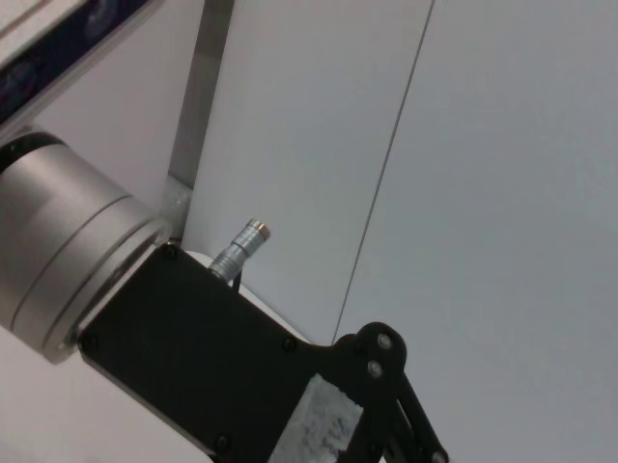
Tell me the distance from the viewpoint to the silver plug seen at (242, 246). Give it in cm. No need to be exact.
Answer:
I'd estimate 18 cm.
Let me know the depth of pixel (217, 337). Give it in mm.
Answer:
Its depth is about 163 mm.
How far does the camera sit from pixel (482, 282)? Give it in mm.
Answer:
Around 472 mm.
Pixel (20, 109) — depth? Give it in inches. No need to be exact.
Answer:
Depth: 4 in.
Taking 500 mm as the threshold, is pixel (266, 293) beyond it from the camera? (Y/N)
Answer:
Y
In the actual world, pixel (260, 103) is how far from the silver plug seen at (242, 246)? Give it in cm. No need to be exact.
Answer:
Approximately 58 cm.
